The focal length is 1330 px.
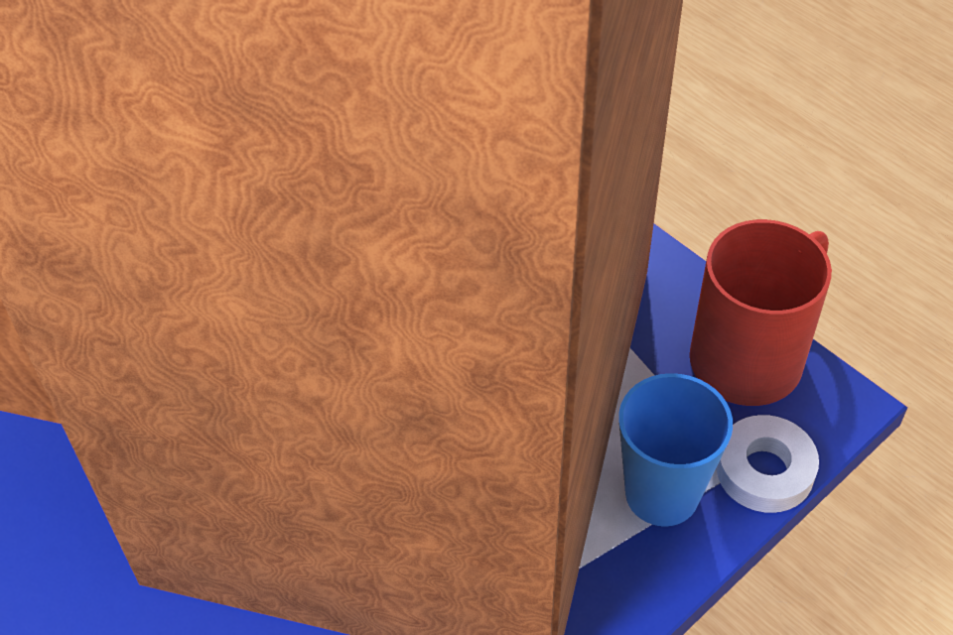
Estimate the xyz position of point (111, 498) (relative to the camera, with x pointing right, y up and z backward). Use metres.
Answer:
(-0.223, -0.111, -0.810)

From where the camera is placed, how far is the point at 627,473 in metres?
0.897

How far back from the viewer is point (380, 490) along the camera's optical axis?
0.716 metres

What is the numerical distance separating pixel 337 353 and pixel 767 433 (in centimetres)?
43.4

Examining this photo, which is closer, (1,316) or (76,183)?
(76,183)

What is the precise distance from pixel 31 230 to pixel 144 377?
0.111 meters

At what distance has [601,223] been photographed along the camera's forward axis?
575mm

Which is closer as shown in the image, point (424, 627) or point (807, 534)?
point (424, 627)

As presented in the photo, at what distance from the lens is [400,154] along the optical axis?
1.651 ft

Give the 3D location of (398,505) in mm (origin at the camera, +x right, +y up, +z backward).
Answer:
(-43, -103, -724)

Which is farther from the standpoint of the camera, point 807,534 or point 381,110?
point 807,534

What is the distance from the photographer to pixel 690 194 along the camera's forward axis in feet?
6.357

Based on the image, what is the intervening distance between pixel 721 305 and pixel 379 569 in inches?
12.10

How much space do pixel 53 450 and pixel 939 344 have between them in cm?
121.8

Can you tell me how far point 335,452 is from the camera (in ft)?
2.283

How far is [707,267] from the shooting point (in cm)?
92.9

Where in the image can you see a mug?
[751,336]

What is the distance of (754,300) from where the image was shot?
102.3 cm
